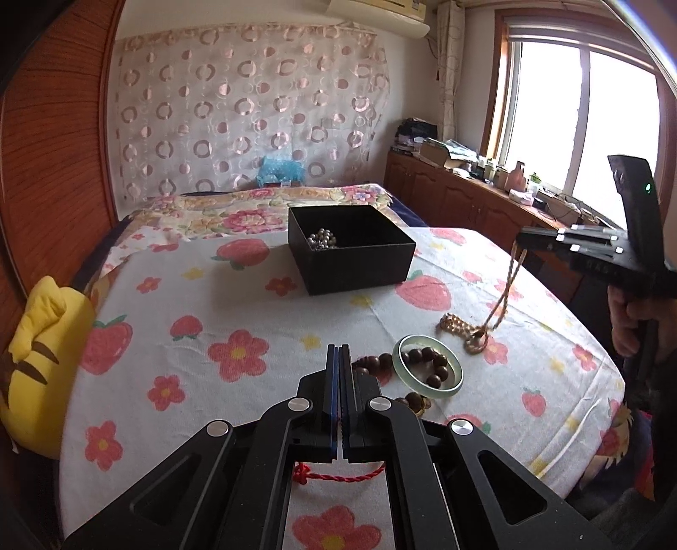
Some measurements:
From where the picture was taken, point 141,408 is about 0.15m away.
Point 521,105 lies at roughly 1.26m from the camera.
In this photo, of point 189,224 and point 411,293, the more distant one is point 189,224.
Weighing point 558,288 against point 449,166 for camera distance, the nearer is point 558,288.
The photo places point 178,114 at a depth of 1.34m.
Point 558,288 and point 178,114 are 2.90m apart.
